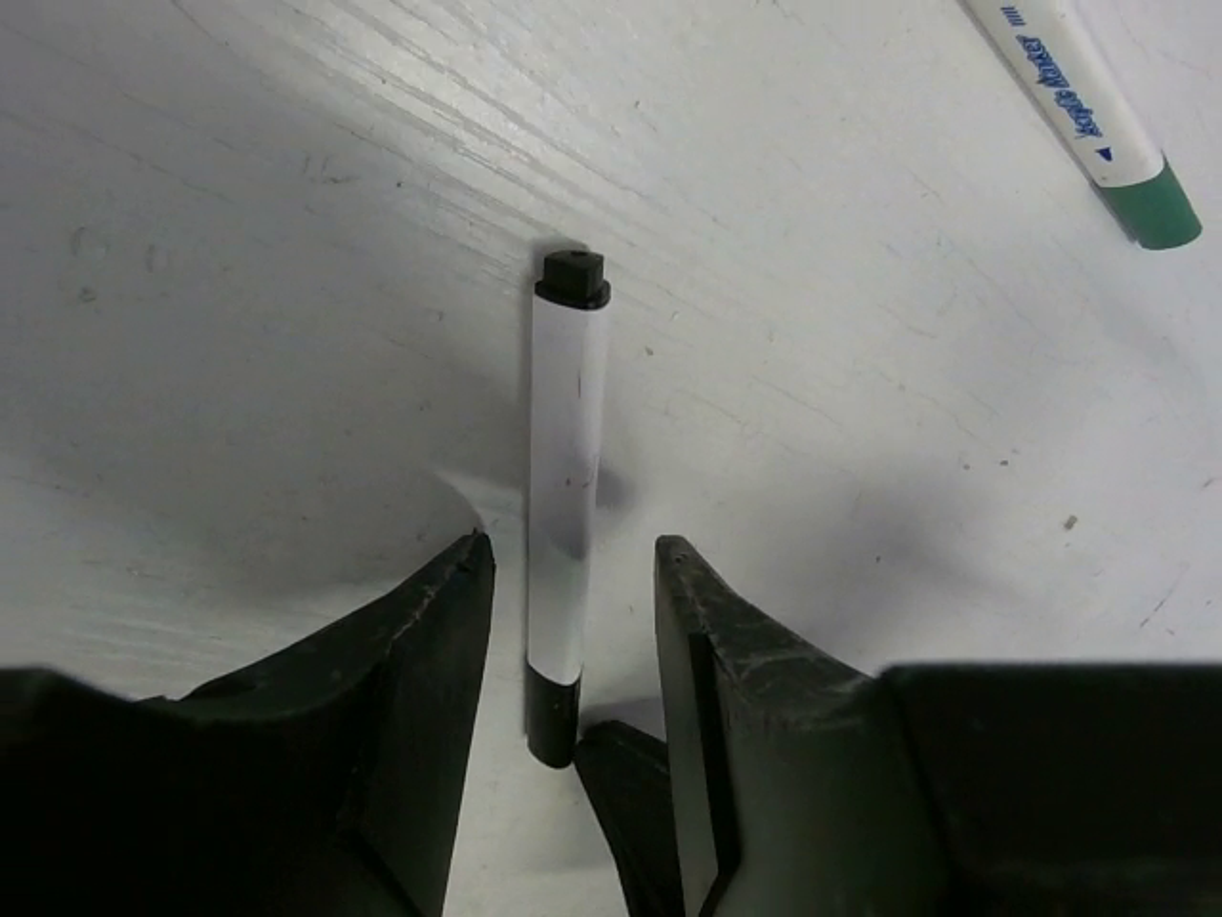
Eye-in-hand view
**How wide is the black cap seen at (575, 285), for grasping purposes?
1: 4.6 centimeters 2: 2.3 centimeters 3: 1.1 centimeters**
3

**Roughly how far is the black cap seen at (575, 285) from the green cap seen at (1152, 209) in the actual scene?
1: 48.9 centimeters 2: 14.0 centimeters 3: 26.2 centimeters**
2

